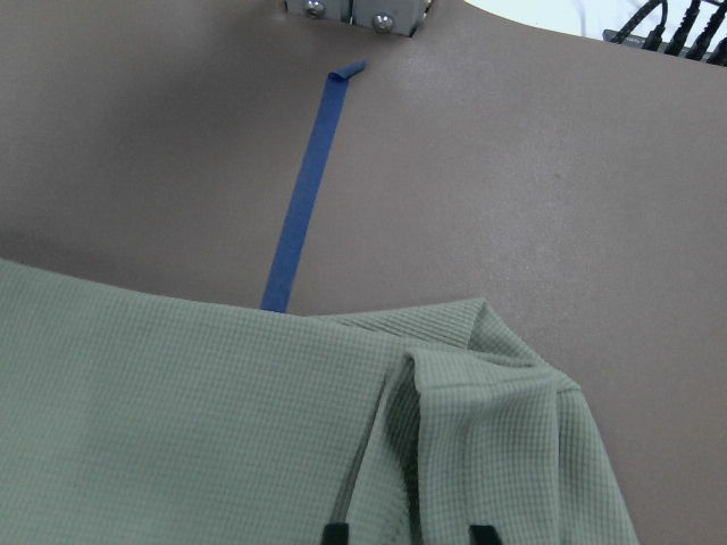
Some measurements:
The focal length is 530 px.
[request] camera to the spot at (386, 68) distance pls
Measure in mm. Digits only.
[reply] 248
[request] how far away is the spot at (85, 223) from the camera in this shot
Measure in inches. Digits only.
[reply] 8.2
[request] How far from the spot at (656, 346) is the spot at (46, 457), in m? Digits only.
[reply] 0.228
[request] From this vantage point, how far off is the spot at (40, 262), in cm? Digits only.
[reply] 20.3
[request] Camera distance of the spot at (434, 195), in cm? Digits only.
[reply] 22.5
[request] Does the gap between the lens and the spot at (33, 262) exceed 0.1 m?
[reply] Yes
